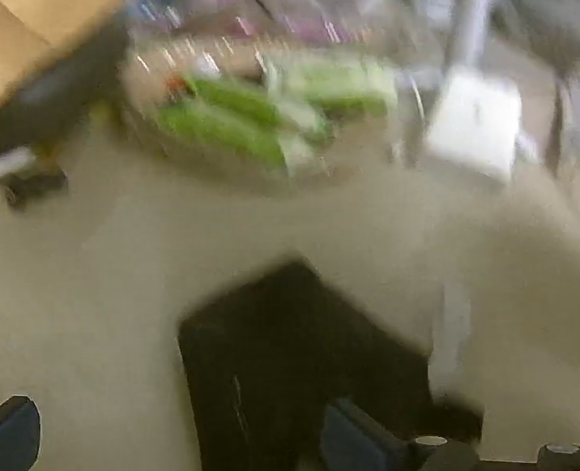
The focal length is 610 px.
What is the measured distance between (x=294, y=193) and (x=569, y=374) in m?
0.215

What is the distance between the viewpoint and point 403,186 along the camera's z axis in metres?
0.444

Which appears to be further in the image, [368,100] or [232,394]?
[368,100]

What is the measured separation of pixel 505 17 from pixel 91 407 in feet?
5.880

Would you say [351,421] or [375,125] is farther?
[375,125]

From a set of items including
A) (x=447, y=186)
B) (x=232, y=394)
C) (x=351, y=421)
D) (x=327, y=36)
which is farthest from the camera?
(x=327, y=36)

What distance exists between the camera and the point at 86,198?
372 mm

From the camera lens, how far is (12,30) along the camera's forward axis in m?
0.337

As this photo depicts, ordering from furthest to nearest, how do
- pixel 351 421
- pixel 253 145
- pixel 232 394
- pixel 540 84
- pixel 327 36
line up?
1. pixel 540 84
2. pixel 327 36
3. pixel 253 145
4. pixel 232 394
5. pixel 351 421

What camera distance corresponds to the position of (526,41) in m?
1.569

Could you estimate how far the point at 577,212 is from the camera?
1.548ft

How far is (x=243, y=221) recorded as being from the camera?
14.82 inches

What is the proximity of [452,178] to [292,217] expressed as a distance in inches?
5.95

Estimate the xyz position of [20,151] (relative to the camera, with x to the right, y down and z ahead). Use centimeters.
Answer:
(-17.5, -5.8, 36.5)

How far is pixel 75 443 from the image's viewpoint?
22.6 cm

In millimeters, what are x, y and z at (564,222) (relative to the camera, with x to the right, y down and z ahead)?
(223, -13, 450)

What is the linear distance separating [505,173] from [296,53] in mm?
229

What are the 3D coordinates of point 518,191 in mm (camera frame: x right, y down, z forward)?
(190, -37, 473)

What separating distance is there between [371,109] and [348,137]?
49 millimetres

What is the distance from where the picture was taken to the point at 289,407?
0.804 ft

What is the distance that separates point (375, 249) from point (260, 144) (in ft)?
0.342

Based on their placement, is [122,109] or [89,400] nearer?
[89,400]

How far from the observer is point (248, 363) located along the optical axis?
259 millimetres
